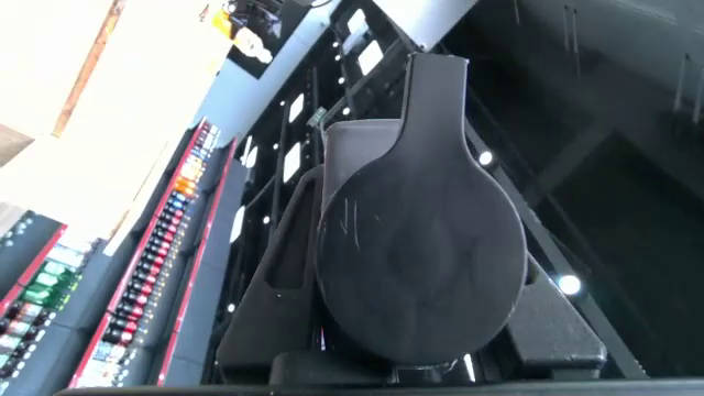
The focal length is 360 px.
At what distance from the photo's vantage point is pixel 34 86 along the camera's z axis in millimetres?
577

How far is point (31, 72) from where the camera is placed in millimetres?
563

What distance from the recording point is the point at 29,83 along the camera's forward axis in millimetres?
572

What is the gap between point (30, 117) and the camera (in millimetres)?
600

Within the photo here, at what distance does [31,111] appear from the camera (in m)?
0.597
